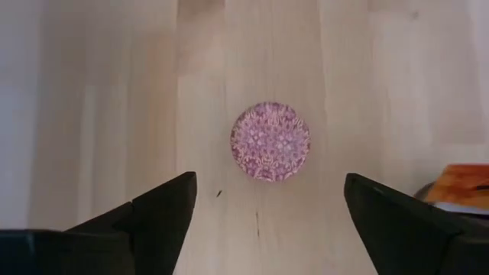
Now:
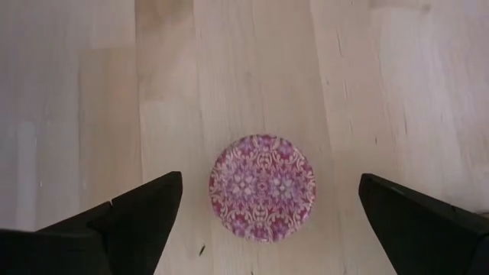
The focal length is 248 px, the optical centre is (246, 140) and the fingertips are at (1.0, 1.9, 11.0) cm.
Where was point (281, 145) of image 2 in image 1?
[287, 111]
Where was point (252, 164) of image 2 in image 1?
[264, 123]
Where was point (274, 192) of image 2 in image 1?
[279, 145]
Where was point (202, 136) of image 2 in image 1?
[226, 101]
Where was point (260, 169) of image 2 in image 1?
[270, 127]
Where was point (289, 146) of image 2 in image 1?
[293, 112]
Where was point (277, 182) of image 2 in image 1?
[281, 138]
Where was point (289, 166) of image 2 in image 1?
[291, 127]
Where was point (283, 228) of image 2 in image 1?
[283, 171]
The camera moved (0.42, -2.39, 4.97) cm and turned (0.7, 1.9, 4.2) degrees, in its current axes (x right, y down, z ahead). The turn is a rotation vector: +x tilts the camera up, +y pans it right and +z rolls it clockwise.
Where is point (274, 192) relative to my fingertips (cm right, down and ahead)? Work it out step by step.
Match in image 1: (279, 145)
Lens distortion: small
Corrected for the turn = (279, 145) rotated by (-0.7, -1.9, -4.2) degrees = (271, 146)
Shift in y = 146 - 192 = -46 px
Pixels from centre = 146 - 140 = 6 px
Depth = (focal length * move down - pixels from centre * move ahead) / shift = (248 * (-2.39) - 6 * 4.97) / (-46) = (-592.72 - 29.82) / (-46) = -622.54 / (-46) = 13.5 cm
Right of the camera = (x - centre x) * depth / focal length = (274 - 246) * 13.5 / 248 = 1.5 cm
Down from the camera = (y - centre y) * depth / focal length = (192 - 140) * 13.5 / 248 = 2.8 cm
From the fingertips = (right, down, depth) - fingertips = (1.5, 2.8, 13.5) - (1.0, 1.9, 11.0) = (0.5, 0.9, 2.5) cm
Between the fingers? no
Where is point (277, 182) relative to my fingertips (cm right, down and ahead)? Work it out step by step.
Match in image 1: (281, 138)
Lens distortion: small
Corrected for the turn = (281, 138) rotated by (-0.7, -1.9, -4.2) degrees = (273, 139)
Shift in y = 139 - 182 = -43 px
Pixels from centre = 139 - 140 = -1 px
Depth = (focal length * move down - pixels from centre * move ahead) / shift = (248 * (-2.39) - (-1) * 4.97) / (-43) = (-592.72 - (-4.97)) / (-43) = -587.75 / (-43) = 13.7 cm
Right of the camera = (x - centre x) * depth / focal length = (277 - 246) * 13.7 / 248 = 1.7 cm
Down from the camera = (y - centre y) * depth / focal length = (182 - 140) * 13.7 / 248 = 2.3 cm
From the fingertips = (right, down, depth) - fingertips = (1.7, 2.3, 13.7) - (1.0, 1.9, 11.0) = (0.7, 0.4, 2.7) cm
Between the fingers? no
